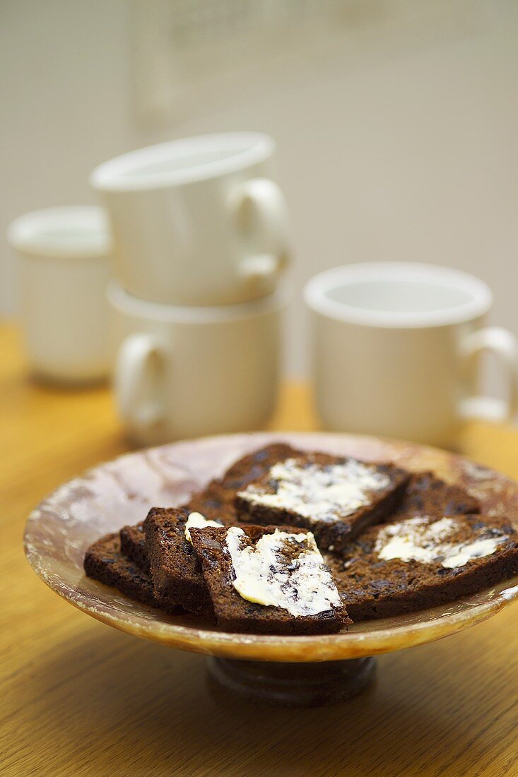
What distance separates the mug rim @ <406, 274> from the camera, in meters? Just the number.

0.716

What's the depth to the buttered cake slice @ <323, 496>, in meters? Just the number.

0.527

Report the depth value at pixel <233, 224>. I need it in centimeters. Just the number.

64.9

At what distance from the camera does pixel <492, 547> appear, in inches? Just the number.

19.5

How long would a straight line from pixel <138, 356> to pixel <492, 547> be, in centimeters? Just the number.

23.1

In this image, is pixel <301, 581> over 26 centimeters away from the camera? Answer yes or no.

Yes.

